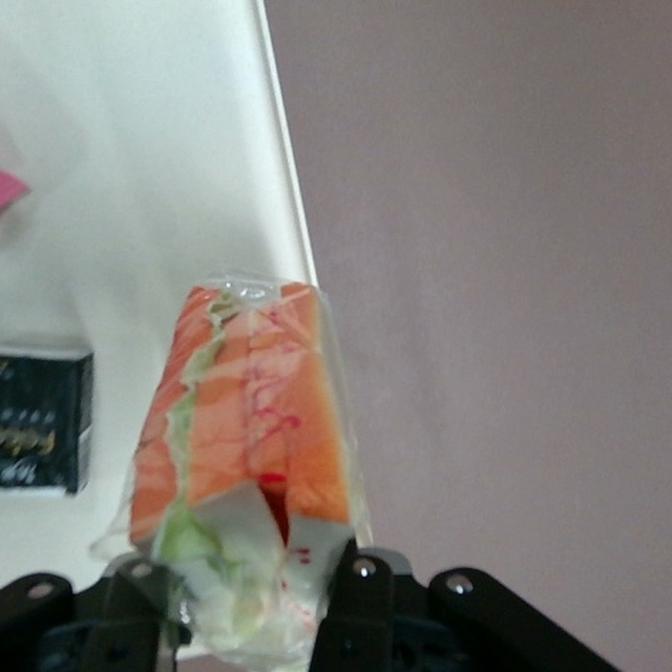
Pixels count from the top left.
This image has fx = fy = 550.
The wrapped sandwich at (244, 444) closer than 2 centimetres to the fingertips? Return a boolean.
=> false
